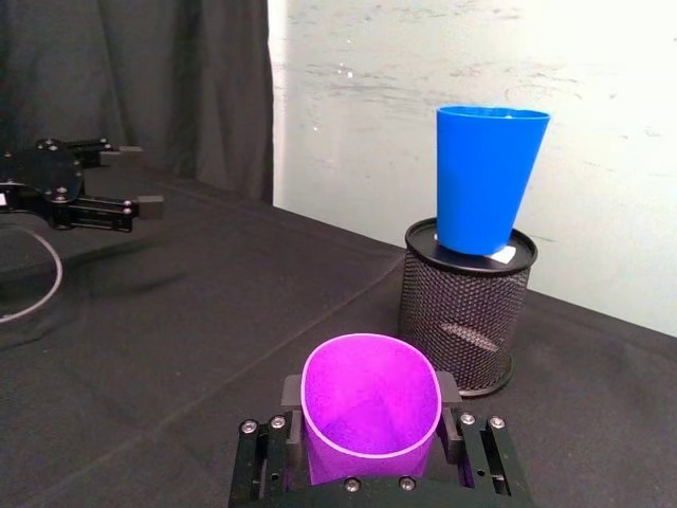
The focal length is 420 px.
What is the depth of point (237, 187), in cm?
94.2
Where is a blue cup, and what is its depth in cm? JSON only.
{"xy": [488, 145], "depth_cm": 21.8}
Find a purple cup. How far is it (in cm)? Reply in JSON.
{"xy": [370, 386], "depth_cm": 17.0}
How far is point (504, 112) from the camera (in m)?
0.257
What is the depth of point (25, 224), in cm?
50.7
